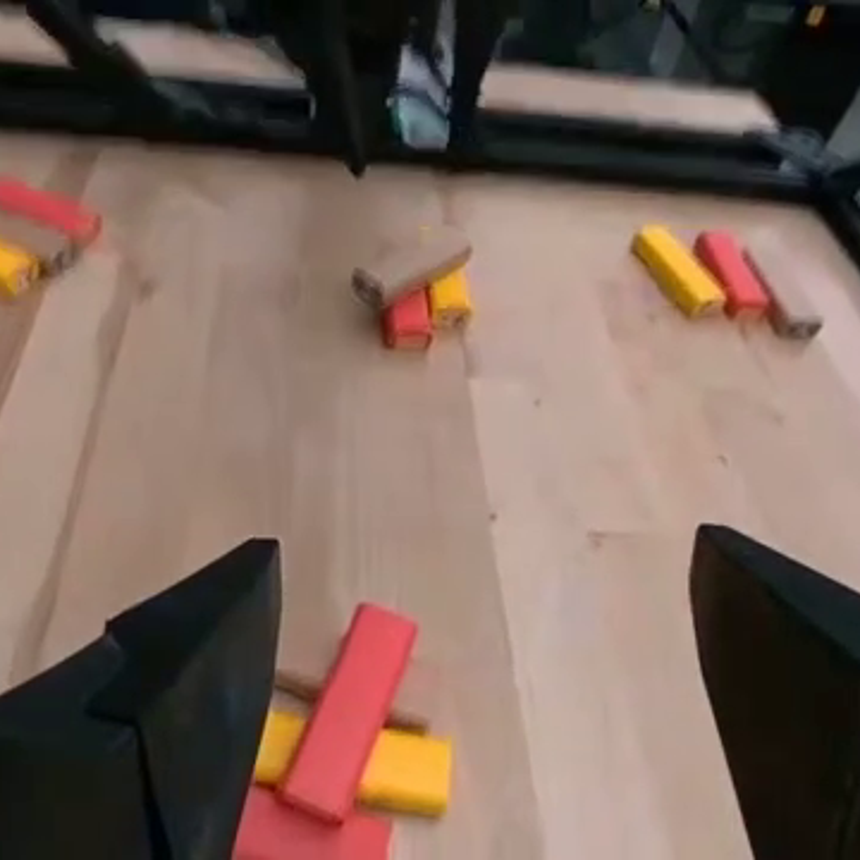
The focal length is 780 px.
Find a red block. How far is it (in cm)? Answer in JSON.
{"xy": [347, 720], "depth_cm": 26.4}
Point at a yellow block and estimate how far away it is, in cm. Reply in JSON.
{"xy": [691, 287], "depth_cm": 48.0}
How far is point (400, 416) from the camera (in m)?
0.397
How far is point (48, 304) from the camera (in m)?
0.420
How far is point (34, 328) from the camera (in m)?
0.406
